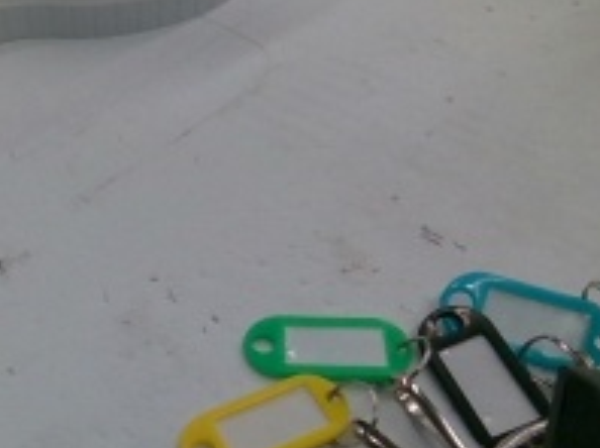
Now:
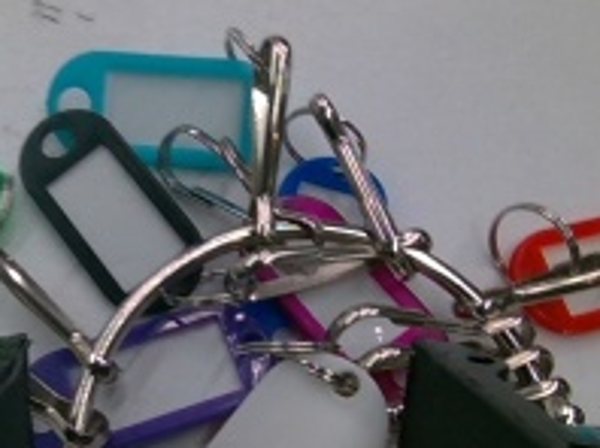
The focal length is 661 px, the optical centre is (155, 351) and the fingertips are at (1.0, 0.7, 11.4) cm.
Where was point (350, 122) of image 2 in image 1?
out of view
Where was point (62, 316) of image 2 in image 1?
[451, 439]
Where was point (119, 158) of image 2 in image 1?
[495, 346]
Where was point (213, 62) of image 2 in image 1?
[570, 298]
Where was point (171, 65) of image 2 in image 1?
[537, 293]
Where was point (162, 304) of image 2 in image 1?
out of view
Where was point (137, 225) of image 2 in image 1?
[504, 393]
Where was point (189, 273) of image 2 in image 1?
[547, 434]
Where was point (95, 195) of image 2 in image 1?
[474, 365]
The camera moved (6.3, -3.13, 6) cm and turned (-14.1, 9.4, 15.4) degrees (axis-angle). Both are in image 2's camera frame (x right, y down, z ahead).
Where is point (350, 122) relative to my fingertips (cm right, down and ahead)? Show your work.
Match in image 1: out of view, so can't triangulate
Depth by eye ≈ 12.9 cm
Right of the camera = (x - centre x) * depth / focal length = (350 - 155) * 12.9 / 661 = 3.8 cm
Down from the camera = (y - centre y) * depth / focal length = (122 - 351) * 12.9 / 661 = -4.5 cm
From the fingertips = (right, down, depth) - fingertips = (3.8, -4.5, 12.9) - (1.0, 0.7, 11.4) = (2.8, -5.2, 1.5) cm
Between the fingers? no
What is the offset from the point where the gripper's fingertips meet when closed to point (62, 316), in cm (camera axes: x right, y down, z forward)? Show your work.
Match in image 1: (451, 439)
Lens distortion: small
Without the rotation = (451, 439) rotated by (14.1, -9.4, -15.4) degrees = (323, 213)
Parallax in x = 323 - 62 = 261 px
Pixels from centre = 323 - 155 = 168 px
Depth = (focal length * move right - pixels from centre * move ahead) / parallax = (661 * 6.3 - 168 * 6) / 261 = (4164.3 - 1008) / 261 = 3156.3 / 261 = 12.1 cm
Right of the camera = (x - centre x) * depth / focal length = (62 - 155) * 12.1 / 661 = -1.7 cm
Down from the camera = (y - centre y) * depth / focal length = (316 - 351) * 12.1 / 661 = -0.6 cm
From the fingertips = (right, down, depth) - fingertips = (-1.7, -0.6, 12.1) - (1.0, 0.7, 11.4) = (-2.7, -1.3, 0.7) cm
Between the fingers? maybe
